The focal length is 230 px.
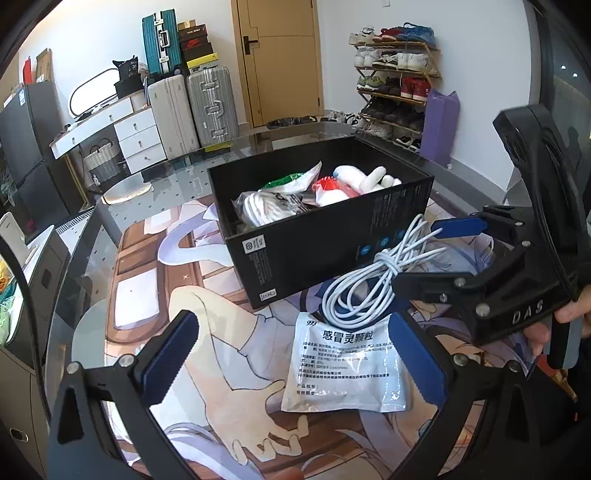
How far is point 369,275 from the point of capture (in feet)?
0.55

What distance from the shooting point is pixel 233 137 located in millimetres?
1708

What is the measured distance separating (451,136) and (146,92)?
221.8 centimetres

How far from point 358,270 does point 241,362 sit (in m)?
0.11

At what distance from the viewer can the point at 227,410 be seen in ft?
0.37

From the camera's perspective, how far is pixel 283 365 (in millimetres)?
137

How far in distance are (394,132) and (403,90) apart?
42.3cm

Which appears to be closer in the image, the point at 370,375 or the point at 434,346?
the point at 434,346

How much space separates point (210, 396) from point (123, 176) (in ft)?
6.84

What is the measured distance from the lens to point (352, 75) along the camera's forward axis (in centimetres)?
171.0

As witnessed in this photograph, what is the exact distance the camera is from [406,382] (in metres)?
0.12

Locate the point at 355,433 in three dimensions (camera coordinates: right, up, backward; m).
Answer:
(0.037, -0.114, -0.098)

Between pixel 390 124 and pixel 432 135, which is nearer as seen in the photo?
pixel 432 135

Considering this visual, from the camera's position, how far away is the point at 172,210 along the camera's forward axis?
0.961 ft

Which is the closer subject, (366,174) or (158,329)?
(158,329)

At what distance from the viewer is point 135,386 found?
0.05m

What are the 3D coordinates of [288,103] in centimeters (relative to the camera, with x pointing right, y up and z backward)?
(-6.0, 157.3, -216.3)

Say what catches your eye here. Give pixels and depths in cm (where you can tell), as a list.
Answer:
- white plush toy [365, 177]: 21.2 cm
- black box [314, 250]: 15.4 cm
- door [284, 59]: 177.9 cm
- coiled white cable [361, 292]
- flat white sachet [347, 364]: 12.8 cm
- shoe rack [398, 73]
